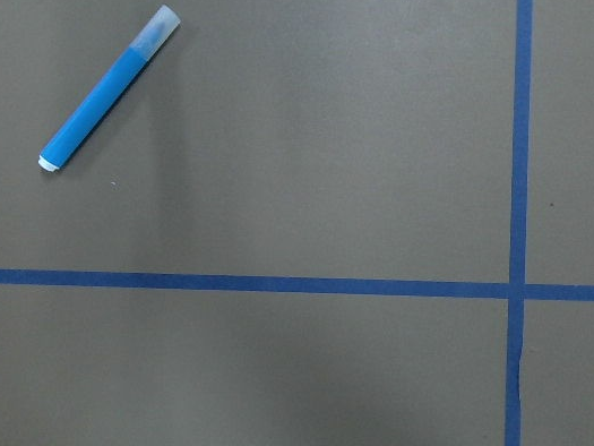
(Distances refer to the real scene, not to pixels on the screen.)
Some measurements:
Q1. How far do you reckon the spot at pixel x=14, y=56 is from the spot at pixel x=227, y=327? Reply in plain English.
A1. 23.5cm

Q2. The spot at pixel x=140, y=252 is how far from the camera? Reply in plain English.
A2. The camera is 34.8cm from the spot at pixel x=140, y=252.

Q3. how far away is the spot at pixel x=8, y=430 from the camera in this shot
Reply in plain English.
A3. Looks like 35.1cm.

